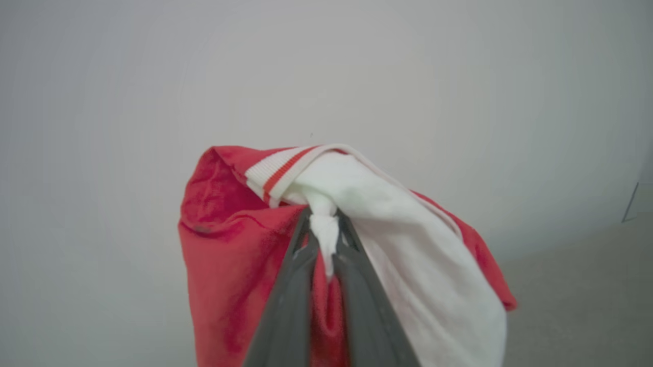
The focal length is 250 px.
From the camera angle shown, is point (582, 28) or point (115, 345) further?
point (115, 345)

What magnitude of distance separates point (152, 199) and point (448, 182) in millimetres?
585

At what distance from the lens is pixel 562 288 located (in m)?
0.423

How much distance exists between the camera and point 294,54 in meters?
0.388

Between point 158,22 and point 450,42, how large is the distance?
444mm

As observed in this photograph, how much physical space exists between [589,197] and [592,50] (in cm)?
35.2

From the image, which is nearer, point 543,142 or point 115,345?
point 543,142

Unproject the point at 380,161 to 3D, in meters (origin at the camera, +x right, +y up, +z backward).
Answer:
(0.109, 0.029, -0.481)

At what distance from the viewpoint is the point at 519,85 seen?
44.5cm

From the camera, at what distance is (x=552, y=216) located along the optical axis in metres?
0.585

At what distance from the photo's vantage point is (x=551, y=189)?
0.552 m

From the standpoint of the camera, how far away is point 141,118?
0.379 meters

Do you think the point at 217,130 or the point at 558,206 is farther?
the point at 558,206

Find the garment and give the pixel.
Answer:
[229, 255]

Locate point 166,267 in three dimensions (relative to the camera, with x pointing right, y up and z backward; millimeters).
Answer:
(-339, -197, -531)

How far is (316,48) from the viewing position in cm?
38.9

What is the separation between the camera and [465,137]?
1.569 ft

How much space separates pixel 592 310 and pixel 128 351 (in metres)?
1.006
